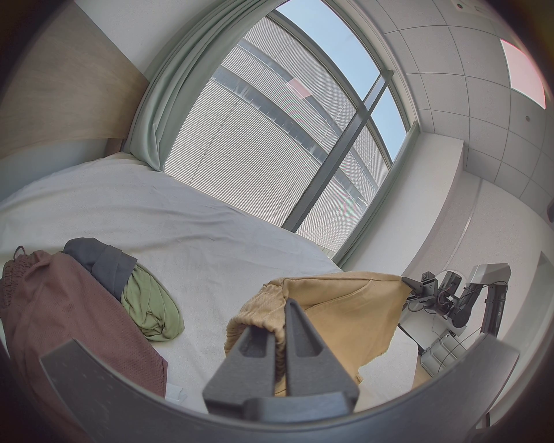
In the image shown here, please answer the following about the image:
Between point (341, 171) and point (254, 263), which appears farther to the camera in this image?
point (341, 171)

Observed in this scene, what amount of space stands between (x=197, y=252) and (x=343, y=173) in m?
1.630

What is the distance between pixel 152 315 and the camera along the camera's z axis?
0.178 meters

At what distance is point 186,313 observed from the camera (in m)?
0.245

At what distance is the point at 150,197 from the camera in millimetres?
489

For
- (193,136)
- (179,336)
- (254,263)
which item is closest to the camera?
(179,336)

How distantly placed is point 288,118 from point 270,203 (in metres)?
0.795

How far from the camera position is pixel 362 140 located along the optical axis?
4.856 feet

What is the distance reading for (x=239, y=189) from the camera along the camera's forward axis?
1239mm

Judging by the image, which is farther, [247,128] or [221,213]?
[247,128]

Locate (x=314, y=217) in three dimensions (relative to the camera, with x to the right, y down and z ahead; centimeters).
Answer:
(41.4, -5.5, 162.9)

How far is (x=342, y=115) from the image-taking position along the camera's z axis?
1.317 meters

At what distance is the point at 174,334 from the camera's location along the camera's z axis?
0.186 m

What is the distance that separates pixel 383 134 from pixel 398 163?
485mm

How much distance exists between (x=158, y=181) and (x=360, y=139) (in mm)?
1958

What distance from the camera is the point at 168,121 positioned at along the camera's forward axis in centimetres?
68.2

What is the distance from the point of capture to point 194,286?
316 mm

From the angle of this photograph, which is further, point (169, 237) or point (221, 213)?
point (221, 213)

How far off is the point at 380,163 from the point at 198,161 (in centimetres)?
223.6

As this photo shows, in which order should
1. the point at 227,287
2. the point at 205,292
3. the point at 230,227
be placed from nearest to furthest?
the point at 205,292, the point at 227,287, the point at 230,227

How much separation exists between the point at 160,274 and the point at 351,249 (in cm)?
214.2

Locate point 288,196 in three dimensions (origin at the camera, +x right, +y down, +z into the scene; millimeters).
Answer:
(122, -265, 1504)

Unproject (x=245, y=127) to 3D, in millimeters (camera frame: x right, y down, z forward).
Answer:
(-244, -734, 1022)
